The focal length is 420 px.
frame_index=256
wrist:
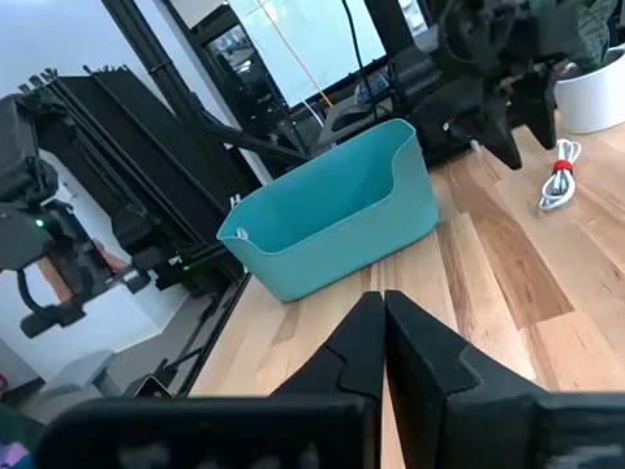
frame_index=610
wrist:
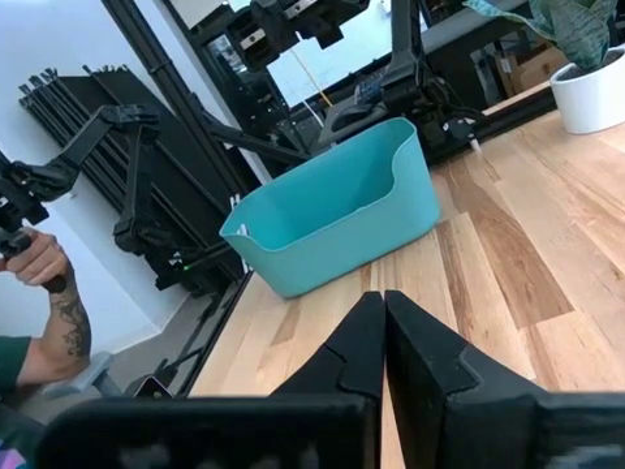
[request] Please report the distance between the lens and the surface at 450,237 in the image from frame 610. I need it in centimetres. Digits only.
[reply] 47.8
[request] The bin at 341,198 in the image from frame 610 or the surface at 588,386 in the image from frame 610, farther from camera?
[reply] bin at 341,198 in the image from frame 610
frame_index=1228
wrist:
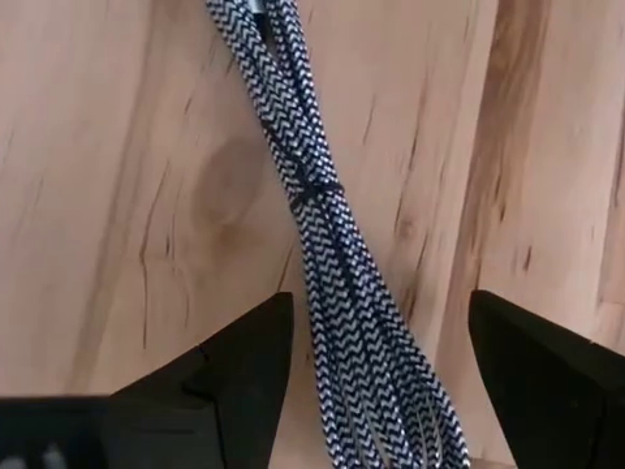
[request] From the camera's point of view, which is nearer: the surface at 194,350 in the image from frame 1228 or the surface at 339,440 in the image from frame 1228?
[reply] surface at 194,350 in the image from frame 1228
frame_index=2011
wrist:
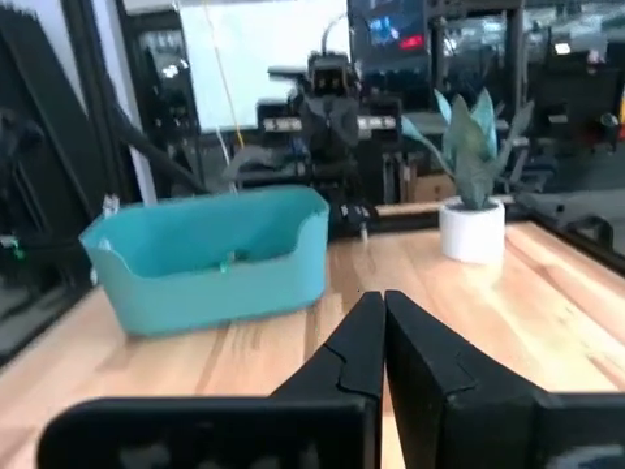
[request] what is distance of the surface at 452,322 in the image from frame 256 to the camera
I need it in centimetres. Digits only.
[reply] 35.9
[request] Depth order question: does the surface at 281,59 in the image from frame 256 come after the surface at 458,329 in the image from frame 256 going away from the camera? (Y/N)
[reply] Y
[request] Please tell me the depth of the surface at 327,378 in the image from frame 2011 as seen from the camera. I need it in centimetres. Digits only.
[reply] 6.2
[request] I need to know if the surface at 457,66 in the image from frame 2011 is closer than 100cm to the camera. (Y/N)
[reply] N
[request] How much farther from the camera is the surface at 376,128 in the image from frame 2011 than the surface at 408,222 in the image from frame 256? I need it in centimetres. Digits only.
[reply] 8.8
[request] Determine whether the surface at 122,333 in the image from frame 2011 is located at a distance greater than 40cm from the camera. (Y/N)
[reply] Y
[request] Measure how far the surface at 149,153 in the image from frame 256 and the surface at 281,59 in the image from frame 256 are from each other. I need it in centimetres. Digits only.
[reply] 112.0
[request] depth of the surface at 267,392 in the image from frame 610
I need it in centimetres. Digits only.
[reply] 41.7
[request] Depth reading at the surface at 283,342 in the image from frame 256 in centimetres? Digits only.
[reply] 47.8
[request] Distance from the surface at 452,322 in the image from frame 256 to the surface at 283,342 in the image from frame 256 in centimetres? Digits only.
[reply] 20.1
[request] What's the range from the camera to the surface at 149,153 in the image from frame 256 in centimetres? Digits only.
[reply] 287.6
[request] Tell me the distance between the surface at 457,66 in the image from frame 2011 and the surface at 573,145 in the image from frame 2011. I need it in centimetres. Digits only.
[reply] 147.1
